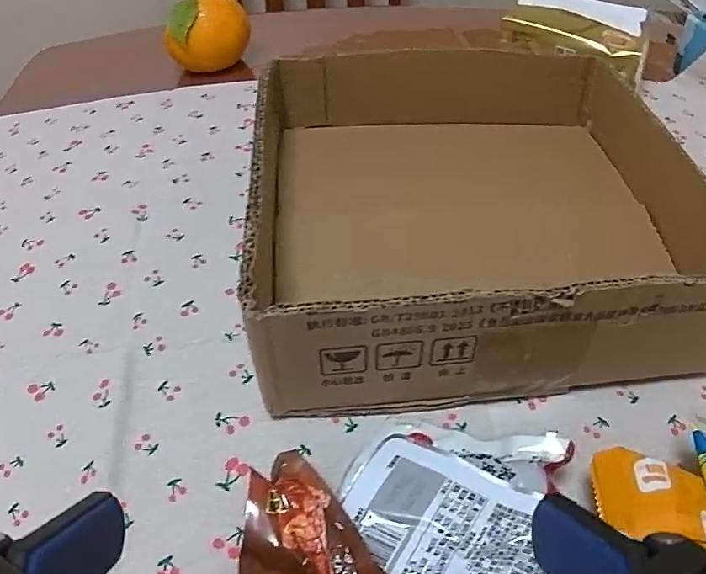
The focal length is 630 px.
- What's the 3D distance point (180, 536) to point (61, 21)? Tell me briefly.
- 129.6cm or so.
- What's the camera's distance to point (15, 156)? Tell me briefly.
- Maybe 46.4cm.
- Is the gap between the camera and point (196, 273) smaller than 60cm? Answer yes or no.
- yes
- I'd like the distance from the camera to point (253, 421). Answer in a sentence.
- Its depth is about 29.2cm.
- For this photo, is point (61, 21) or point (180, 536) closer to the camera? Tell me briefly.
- Point (180, 536), it seems.
